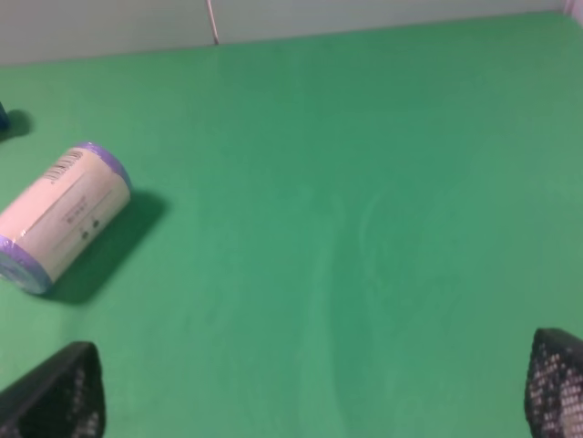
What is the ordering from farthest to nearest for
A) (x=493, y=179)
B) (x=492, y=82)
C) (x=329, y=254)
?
(x=492, y=82), (x=493, y=179), (x=329, y=254)

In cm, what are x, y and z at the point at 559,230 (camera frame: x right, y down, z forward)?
(20.9, 0.8, 44.1)

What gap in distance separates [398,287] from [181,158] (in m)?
0.238

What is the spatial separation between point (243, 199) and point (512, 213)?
22.3cm

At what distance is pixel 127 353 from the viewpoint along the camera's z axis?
0.391m

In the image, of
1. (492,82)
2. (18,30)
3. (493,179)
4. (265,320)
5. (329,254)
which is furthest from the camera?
(18,30)

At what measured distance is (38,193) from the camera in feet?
1.359

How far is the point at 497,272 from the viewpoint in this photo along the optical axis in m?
0.418

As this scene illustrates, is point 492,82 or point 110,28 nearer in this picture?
point 492,82

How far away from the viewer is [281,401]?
1.186 feet

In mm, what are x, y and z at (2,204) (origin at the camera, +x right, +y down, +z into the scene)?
(-257, -14, 495)

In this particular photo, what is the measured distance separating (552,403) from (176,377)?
311mm

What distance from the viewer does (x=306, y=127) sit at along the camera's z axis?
540 mm

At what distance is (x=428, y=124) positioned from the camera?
0.532m

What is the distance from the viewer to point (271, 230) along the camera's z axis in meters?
0.457

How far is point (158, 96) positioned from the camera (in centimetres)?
58.7

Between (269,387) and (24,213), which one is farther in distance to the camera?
(24,213)

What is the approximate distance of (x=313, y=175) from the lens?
49.6 cm

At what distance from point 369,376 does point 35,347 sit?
0.776ft

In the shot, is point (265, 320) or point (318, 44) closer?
point (265, 320)

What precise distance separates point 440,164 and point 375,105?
101mm

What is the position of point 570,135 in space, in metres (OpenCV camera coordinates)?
(0.253, -0.078, 0.512)

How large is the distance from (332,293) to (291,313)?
0.113 ft
